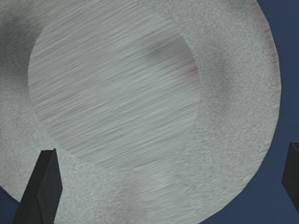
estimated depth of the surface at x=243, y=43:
190 millimeters
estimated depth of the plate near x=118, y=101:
227 millimeters
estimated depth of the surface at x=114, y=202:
244 millimeters
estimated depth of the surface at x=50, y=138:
244 millimeters
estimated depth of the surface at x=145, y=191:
240 millimeters
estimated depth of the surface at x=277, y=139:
225 millimeters
